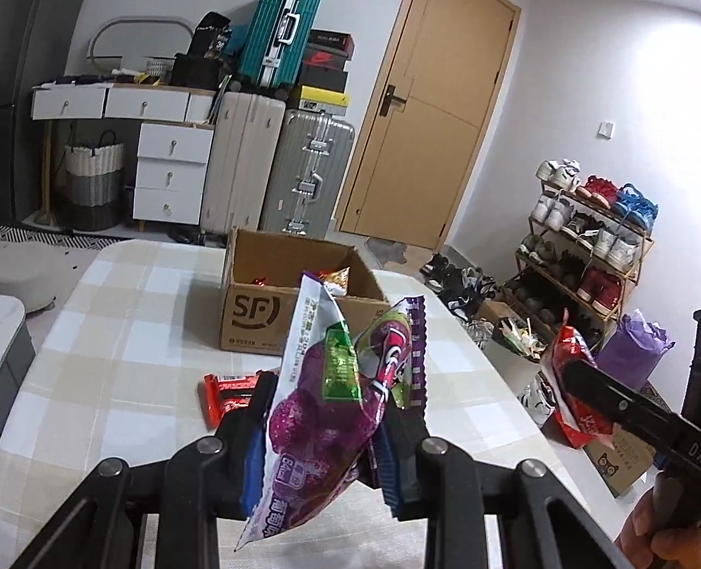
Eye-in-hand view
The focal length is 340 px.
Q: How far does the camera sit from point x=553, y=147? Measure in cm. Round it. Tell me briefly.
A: Estimated at 196 cm.
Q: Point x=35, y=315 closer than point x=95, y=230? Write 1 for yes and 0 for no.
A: 1
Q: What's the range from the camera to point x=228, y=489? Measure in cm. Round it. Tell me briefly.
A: I'd say 6 cm.
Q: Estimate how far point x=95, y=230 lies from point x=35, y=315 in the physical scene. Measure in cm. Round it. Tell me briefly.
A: That's roughly 73 cm.
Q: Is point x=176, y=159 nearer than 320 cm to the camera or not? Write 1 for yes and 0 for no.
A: 1
